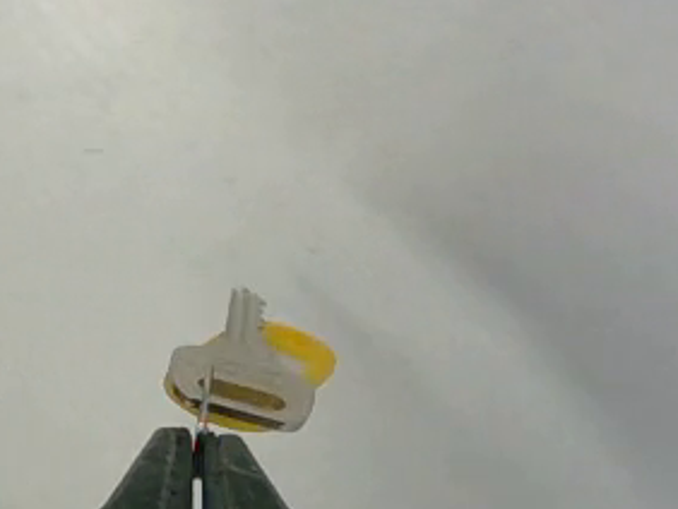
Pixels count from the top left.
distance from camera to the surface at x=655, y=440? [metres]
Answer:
Somewhere near 0.27 metres.
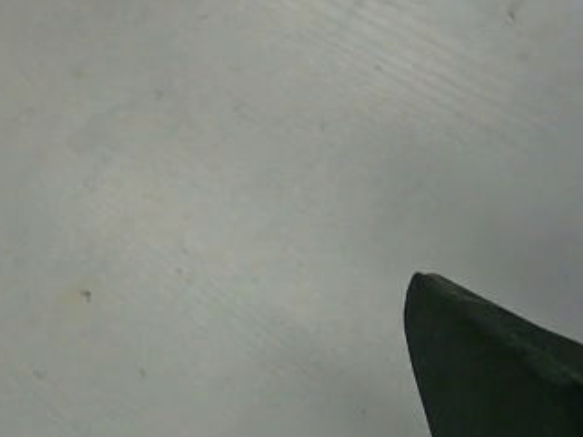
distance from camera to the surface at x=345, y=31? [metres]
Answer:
Somewhere near 0.30 metres.
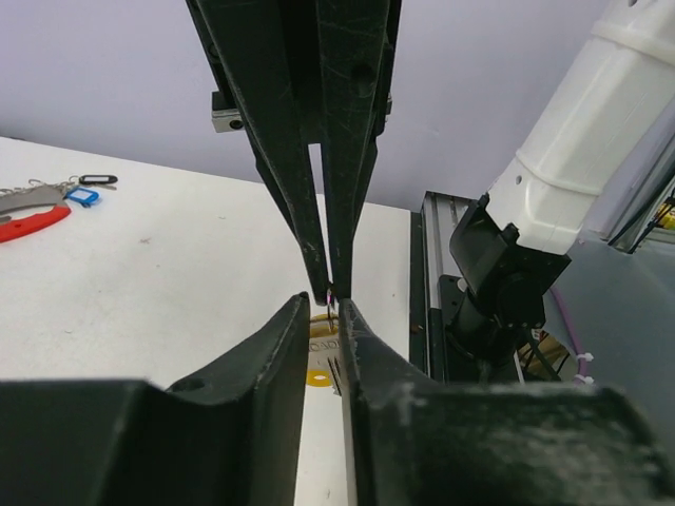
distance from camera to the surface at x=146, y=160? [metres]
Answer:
Somewhere near 0.69 metres.
